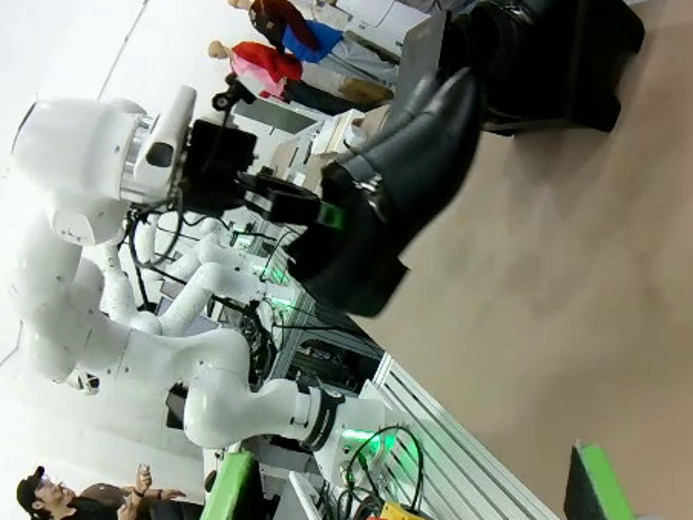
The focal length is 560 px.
Give me the depth of the spot at pixel (29, 46).
A) 11.3ft
B) 5.6ft
C) 2.7ft
A
Is the spot at pixel (374, 278) out past 0.74ft from the camera?
A) No
B) Yes
B
I'd like to know the distance between the spot at pixel (319, 431) and the spot at pixel (138, 163).
A) 1.6ft
B) 2.6ft
B
If I'm looking through this camera, how far away is the spot at pixel (154, 416)?
A) 81.9ft
B) 13.4ft
C) 24.6ft
D) 44.8ft
B
Please compare the spot at pixel (74, 442) and the spot at pixel (138, 163) and say which is nearer to the camera.
A) the spot at pixel (138, 163)
B) the spot at pixel (74, 442)
A
Need depth of the spot at pixel (319, 431) from the camera.
A) 0.9ft
B) 3.6ft
C) 1.8ft
D) 0.4ft
B
how far away is the spot at pixel (29, 46) from the spot at pixel (154, 416)
A) 2.3ft
B) 4.8ft
C) 20.3ft
D) 9.9ft
D
Would you say the spot at pixel (9, 327) sits under 5.7ft away from the camera?
A) Yes
B) No
B
